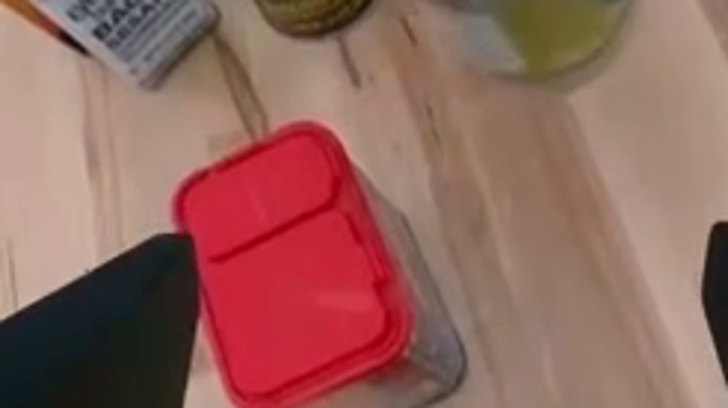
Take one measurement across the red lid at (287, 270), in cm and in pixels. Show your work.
Physical size ≈ 6.3 cm
Opposite edges: (238, 152), (335, 387)
Apparent size = √((335 − 238)² + (387 − 152)²) = 254 px
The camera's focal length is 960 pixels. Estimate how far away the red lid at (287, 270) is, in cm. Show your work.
Distance from the camera = focal length × physical size ÷ apparent size = 960 × 6.3 ÷ 254 = 23.8 cm
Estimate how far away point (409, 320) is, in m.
0.224
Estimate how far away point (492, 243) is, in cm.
30.2
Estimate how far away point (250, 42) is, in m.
0.354
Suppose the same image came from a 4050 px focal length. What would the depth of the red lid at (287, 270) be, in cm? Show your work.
Distance from the camera = focal length × physical size ÷ apparent size = 4050 × 6.3 ÷ 254 = 100.5 cm
